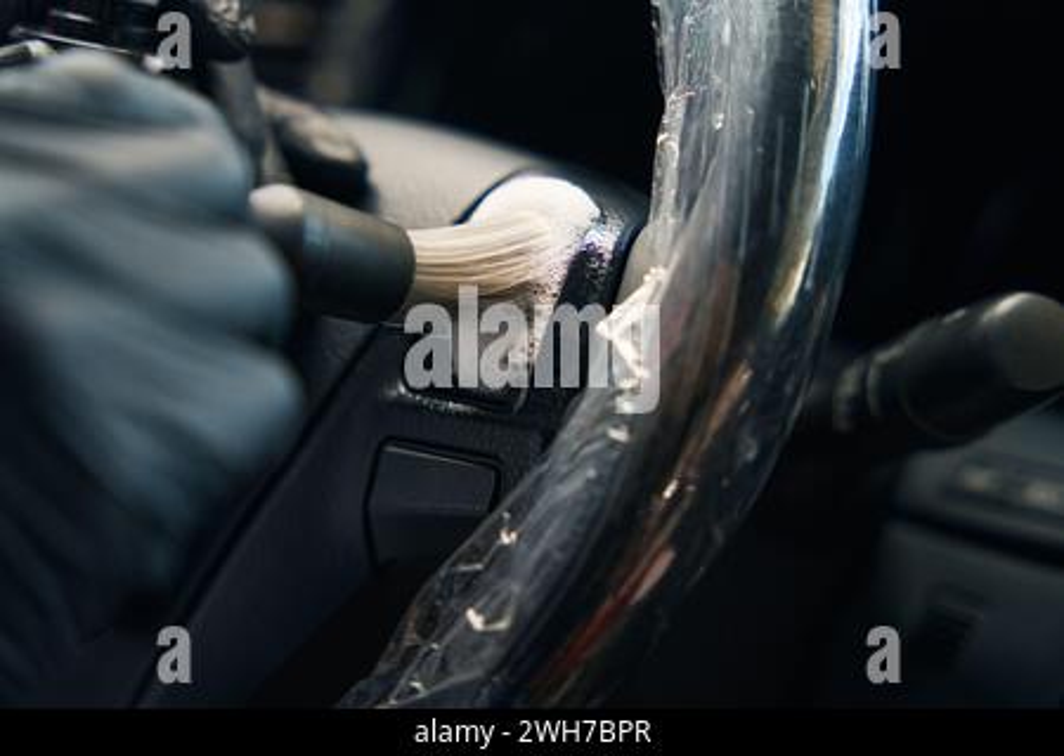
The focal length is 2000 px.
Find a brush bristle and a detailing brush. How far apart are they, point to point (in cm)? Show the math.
Brush bristle: pixel (483, 258), depth ~ 61.1 cm
Detailing brush: pixel (398, 256), depth ~ 55.6 cm
Offset in the image plane ~ 2.3 cm
Depth offset = 61.1 - 55.6 = 5.5 cm
Straight-line distance = sqrt(offset in the image plane**2 + depth offset**2) = sqrt(2.3**2 + 5.5**2) = 6.0 cm
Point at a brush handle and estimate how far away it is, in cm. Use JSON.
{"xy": [339, 253], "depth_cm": 53.8}
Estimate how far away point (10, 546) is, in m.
0.49
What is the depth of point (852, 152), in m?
0.56
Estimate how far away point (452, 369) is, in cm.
63.4
